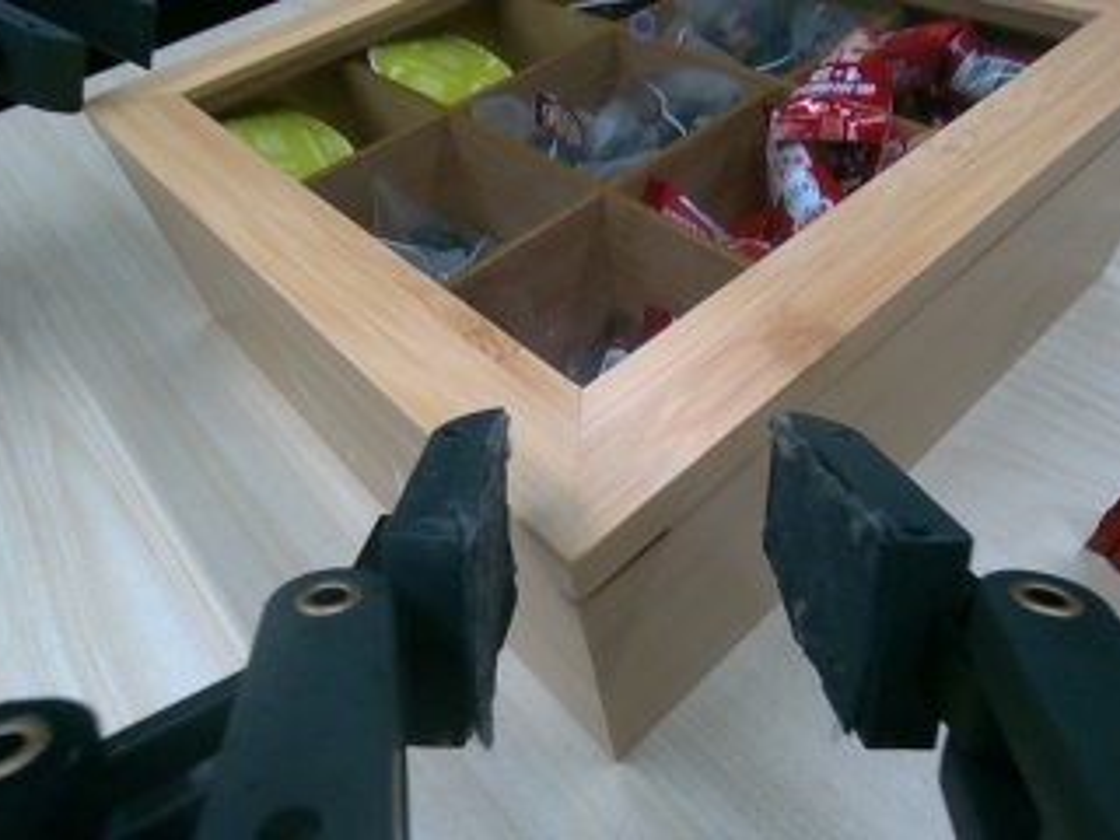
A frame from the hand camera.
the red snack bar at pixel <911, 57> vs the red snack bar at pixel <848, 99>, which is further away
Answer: The red snack bar at pixel <911, 57>.
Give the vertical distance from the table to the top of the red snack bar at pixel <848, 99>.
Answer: Approx. 86mm.
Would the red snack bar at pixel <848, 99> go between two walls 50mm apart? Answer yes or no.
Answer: Yes.
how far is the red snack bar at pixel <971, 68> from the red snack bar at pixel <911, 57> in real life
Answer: Approx. 18mm.
